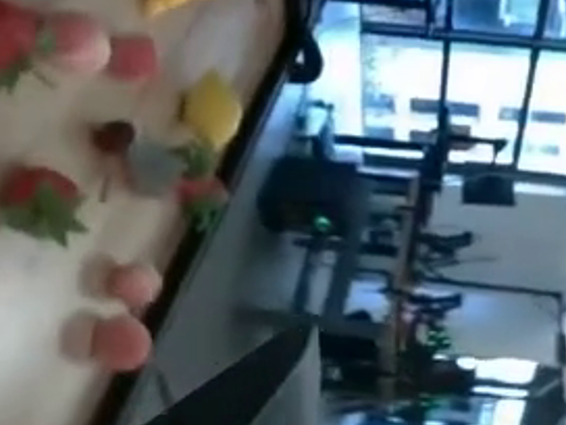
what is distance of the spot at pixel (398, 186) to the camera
4.44 m

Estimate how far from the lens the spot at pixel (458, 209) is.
4.42 m

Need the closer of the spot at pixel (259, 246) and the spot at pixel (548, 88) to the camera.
the spot at pixel (259, 246)

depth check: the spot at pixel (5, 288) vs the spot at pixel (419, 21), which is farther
the spot at pixel (419, 21)

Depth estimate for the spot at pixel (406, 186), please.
4.43 m

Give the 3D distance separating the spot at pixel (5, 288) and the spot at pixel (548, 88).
4.46 m

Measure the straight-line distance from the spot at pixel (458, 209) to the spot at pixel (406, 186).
0.38 m

